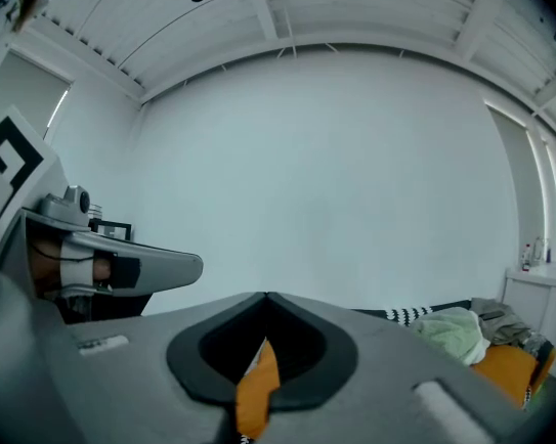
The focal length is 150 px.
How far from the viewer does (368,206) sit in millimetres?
795

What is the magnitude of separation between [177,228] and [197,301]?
0.55 m

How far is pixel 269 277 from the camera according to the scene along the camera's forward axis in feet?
2.85

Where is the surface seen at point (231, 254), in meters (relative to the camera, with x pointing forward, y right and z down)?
(0.925, -0.284, 0.203)

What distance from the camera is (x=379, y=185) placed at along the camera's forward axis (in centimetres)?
78.7

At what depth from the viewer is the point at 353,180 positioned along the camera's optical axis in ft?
2.70

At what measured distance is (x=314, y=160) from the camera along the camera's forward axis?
87.7 cm

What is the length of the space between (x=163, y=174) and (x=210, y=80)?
1.10 m

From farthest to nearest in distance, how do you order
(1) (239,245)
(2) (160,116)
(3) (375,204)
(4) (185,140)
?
(2) (160,116) → (4) (185,140) → (1) (239,245) → (3) (375,204)

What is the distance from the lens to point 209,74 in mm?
1164

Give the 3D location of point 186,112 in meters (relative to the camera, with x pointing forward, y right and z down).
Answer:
(1.150, -0.875, -1.072)

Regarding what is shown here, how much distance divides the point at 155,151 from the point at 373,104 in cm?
193.3

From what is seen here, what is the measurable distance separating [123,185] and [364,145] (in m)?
2.37

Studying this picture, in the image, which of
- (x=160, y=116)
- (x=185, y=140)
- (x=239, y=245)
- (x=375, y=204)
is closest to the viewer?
(x=375, y=204)

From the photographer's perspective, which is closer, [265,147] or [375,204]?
[375,204]

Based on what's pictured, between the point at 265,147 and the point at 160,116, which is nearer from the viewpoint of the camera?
the point at 265,147

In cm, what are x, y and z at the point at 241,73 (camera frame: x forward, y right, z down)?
(106.8, -32.3, -140.0)

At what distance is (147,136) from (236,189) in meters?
1.44

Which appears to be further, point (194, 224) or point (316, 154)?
point (194, 224)

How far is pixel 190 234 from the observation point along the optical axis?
1.00 meters

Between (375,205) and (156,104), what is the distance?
255.1 cm

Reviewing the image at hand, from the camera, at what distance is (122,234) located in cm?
104.6

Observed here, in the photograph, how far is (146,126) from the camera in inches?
50.95
